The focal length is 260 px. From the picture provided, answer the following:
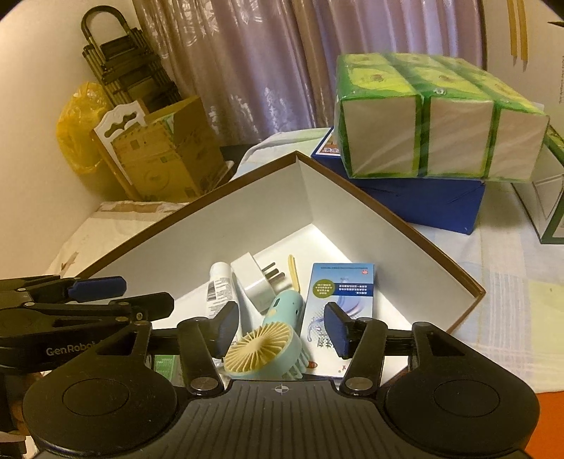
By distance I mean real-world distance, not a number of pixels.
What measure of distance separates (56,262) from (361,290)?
153.4 centimetres

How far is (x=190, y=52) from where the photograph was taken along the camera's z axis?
3.962 feet

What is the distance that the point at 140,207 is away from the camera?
1.108 metres

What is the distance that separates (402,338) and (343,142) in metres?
0.215

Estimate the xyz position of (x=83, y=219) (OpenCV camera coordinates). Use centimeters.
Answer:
(-115.9, -14.2, 122.4)

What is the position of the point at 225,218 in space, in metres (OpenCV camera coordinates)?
(-0.064, -0.029, 0.301)

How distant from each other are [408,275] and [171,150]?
37.96 inches

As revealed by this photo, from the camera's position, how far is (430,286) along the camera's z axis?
18.2cm

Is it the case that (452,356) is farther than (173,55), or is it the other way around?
(173,55)

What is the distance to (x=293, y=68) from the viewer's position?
115.7 centimetres

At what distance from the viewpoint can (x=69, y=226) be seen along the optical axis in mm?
1151

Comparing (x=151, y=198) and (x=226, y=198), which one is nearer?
(x=226, y=198)

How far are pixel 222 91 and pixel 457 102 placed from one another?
5.006 feet

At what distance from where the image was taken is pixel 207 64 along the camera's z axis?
1.251 m

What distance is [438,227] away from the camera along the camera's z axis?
30.8 centimetres

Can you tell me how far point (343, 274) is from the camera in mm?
256

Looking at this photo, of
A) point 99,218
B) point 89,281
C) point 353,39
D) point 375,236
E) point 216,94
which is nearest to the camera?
point 89,281

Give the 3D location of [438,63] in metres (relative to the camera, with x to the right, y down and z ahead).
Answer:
(0.229, -0.263, 0.265)

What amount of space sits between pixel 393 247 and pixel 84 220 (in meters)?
1.618

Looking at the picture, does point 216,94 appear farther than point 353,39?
Yes

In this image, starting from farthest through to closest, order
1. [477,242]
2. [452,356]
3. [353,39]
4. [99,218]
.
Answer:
[99,218] → [353,39] → [477,242] → [452,356]

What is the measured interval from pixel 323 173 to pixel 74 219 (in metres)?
1.528

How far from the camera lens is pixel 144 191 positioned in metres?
1.128
